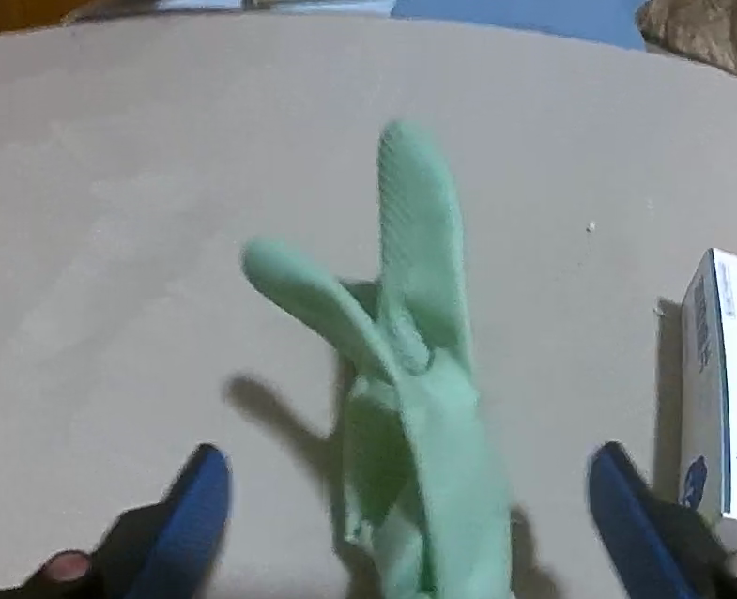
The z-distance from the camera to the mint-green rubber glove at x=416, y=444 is 10.3 centimeters.
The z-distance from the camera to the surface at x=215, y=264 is 21.8 centimeters.
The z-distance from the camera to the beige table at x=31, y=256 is 22.7 centimeters.
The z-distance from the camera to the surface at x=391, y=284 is 13.0 centimeters.
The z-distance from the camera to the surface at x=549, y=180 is 25.3 centimeters.
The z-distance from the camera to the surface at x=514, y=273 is 21.0 centimeters.
